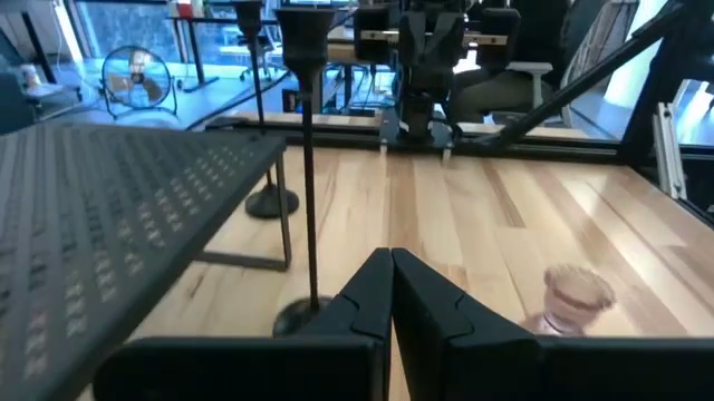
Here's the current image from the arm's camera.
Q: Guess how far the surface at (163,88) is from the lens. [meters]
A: 3.653 m.
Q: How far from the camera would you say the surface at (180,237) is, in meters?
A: 0.182 m.
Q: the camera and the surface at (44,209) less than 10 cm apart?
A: No.
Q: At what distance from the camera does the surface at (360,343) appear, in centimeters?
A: 3.5 cm.
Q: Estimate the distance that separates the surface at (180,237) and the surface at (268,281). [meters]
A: 0.187 m.
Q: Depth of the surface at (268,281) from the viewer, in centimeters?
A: 35.9 cm.
